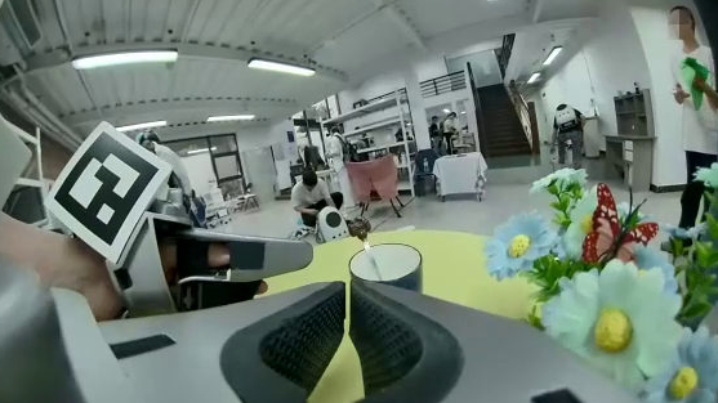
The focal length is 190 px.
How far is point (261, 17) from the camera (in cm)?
204.2
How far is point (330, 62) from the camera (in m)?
3.824
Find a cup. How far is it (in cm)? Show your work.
Location: (386, 267)
Edges: (349, 267), (422, 267)
Span in the image = 422 − 349 = 73 px
Physical span ≈ 7.8 cm
Distance from the camera = focal length × physical span ÷ span in the image = 190 × 7.8 ÷ 73 = 20.3 cm
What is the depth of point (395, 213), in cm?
296.8
